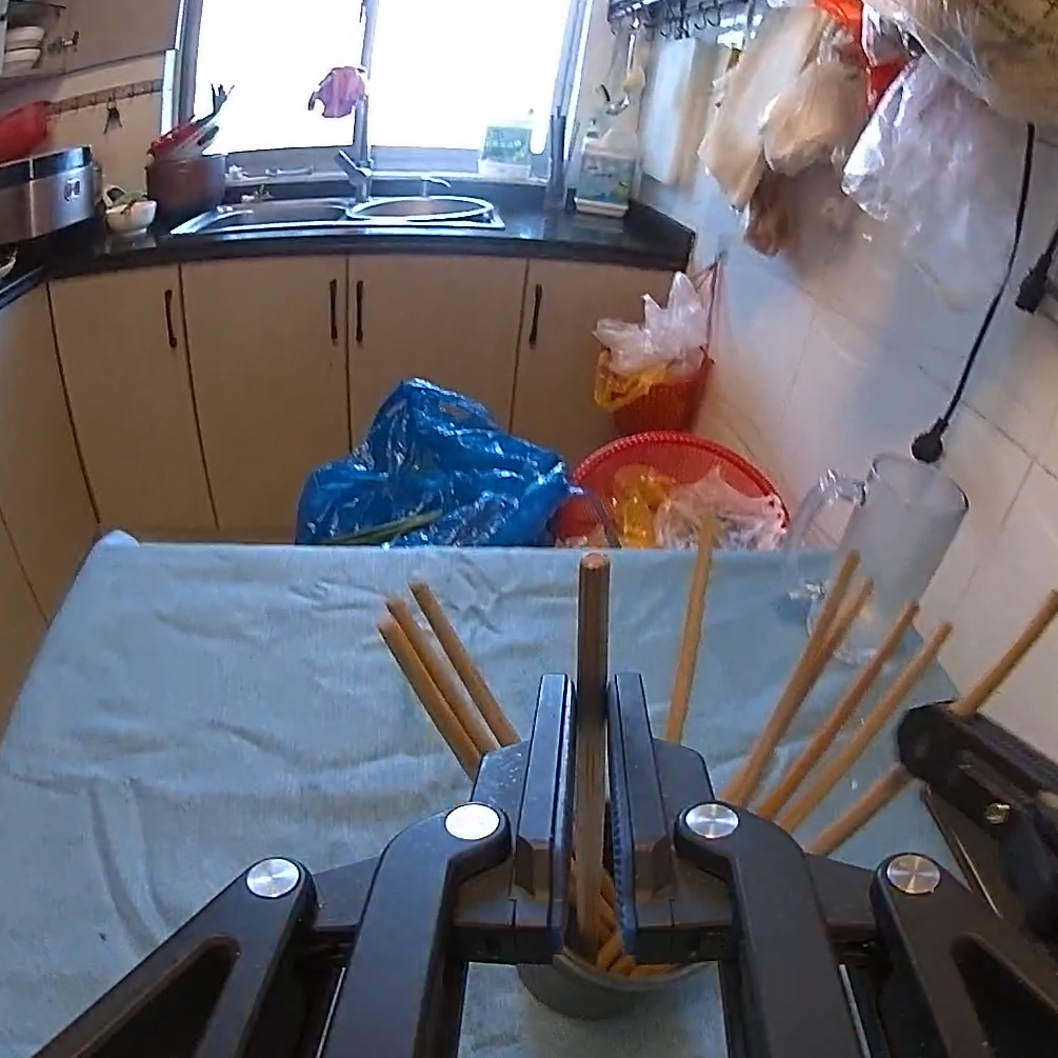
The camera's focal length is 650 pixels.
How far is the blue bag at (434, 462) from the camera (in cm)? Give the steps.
True size ~ 28.1 cm
Edge pixels: (333, 462), (564, 464)
Size in pixels = sqrt((564 - 333)**2 + (464 - 462)**2) = 231 px
Distance from the camera = focal length * true size / size in pixels = 650 * 28.1 / 231 = 79.1 cm
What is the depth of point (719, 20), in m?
1.02
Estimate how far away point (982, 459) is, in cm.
58.1
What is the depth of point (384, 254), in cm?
115.8
